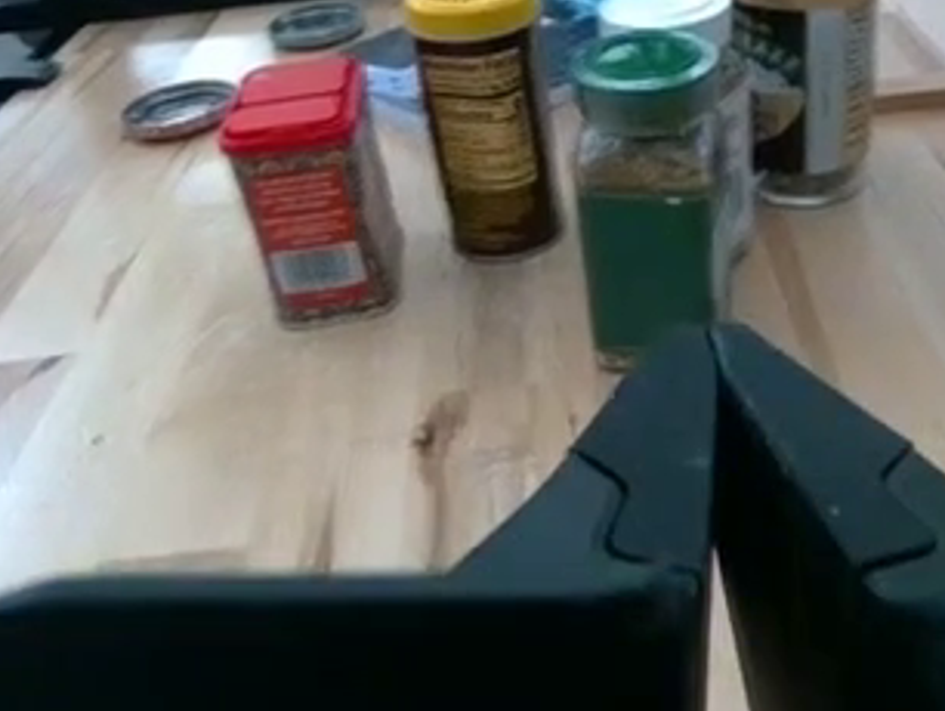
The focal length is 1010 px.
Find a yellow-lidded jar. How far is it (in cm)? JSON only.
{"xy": [467, 1], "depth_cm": 35.0}
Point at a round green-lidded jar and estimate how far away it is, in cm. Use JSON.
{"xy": [646, 72], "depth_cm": 29.1}
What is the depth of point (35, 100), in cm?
58.5
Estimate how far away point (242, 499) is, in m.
0.304
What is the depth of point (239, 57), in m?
0.618
